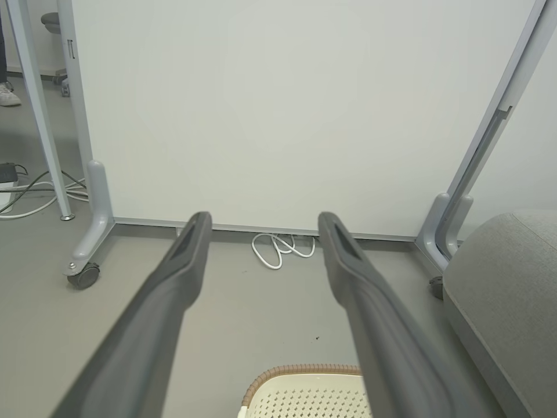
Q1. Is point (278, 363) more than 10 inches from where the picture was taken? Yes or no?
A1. yes

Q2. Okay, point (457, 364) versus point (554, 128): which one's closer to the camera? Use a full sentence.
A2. From the camera's viewpoint, the closer of point (457, 364) and point (554, 128) is point (457, 364).

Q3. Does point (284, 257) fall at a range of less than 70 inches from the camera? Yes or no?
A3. yes

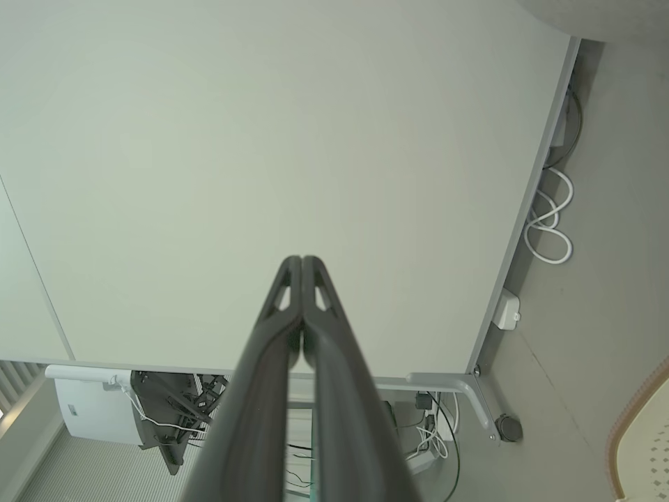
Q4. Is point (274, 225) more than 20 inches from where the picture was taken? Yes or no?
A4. yes

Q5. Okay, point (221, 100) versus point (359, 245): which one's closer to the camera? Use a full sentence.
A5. From the camera's viewpoint, the closer of point (221, 100) and point (359, 245) is point (221, 100).

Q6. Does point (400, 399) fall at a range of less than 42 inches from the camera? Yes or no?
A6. no

